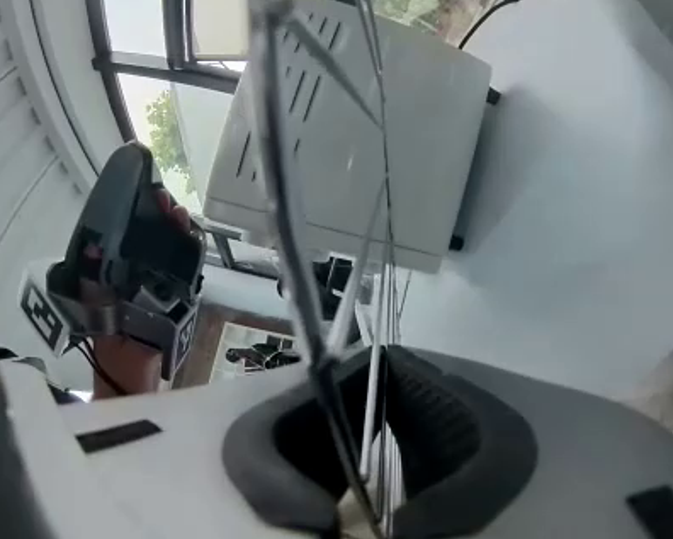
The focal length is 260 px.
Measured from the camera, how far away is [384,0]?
0.771 meters

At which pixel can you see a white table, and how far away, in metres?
(610, 165), 0.098 metres

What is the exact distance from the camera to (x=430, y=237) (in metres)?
0.252

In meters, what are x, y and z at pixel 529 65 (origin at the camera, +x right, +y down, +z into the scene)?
(0.196, -0.209, 0.166)

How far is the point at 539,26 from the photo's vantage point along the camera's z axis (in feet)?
0.468

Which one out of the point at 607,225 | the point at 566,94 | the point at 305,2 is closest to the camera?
the point at 607,225

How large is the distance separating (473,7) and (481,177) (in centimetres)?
129.8

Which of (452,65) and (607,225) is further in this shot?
(452,65)

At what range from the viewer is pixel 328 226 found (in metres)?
0.244

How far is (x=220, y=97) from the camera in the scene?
1263mm

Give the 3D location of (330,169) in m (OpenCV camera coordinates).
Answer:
(-0.007, -0.092, 0.227)

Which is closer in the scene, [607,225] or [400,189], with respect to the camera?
[607,225]

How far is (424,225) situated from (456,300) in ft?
0.301

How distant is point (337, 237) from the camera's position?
0.810 feet

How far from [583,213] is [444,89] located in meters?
0.184

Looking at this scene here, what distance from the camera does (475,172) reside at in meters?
0.255

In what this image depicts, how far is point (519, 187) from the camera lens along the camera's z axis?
0.611 feet

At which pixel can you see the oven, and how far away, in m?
(352, 140), 0.220 m

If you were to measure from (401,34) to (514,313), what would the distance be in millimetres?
289
